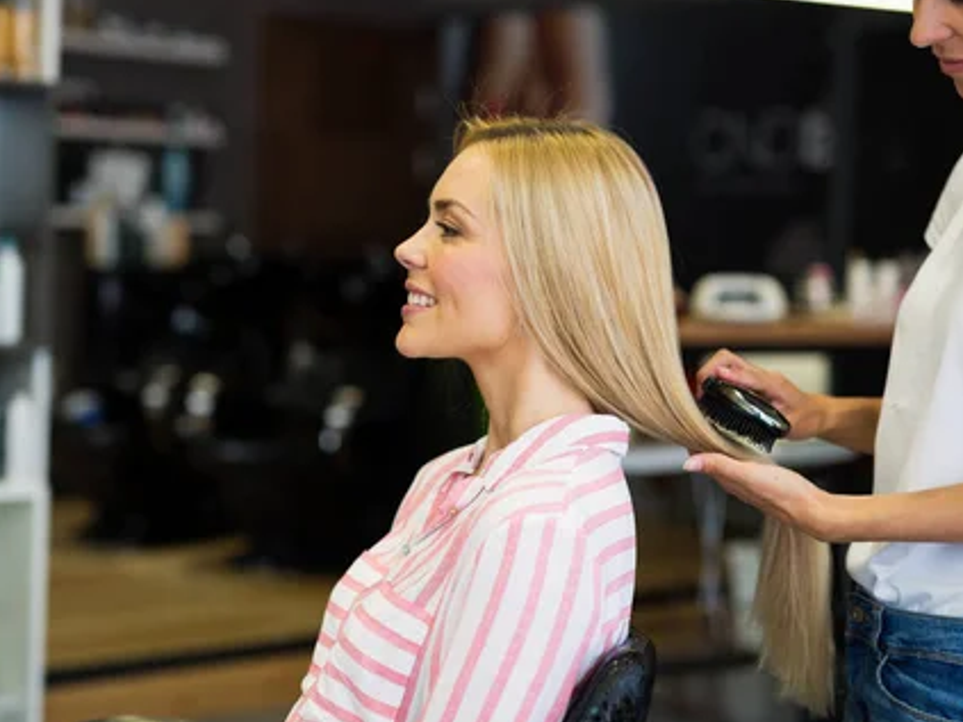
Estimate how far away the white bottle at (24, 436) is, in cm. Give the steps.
Endpoints: (22, 391), (21, 482)
Physical span ≈ 19.0 cm
Apparent span = sqrt((22 - 21)^2 + (482 - 391)^2) = 91 px
Focal length ≈ 1670 px
Depth = focal length * physical span / apparent span = 1670 * 19.0 / 91 = 348.7 cm
